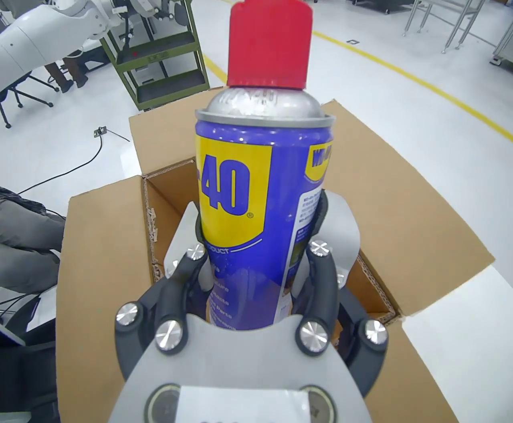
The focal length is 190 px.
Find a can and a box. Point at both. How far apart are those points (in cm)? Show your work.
Can: pixel (264, 143), depth ≈ 6.7 cm
Box: pixel (419, 250), depth ≈ 19.9 cm
Offset in the image plane ≈ 19.8 cm
Depth offset = 19.9 − 6.7 = 13.2 cm
Total distance = √(offset in the image plane² + depth offset²) = √(19.8² + 13.2²) = 23.8 cm
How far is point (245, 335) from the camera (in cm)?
5.8
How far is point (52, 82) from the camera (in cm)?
203.4
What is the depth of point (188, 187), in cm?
35.8
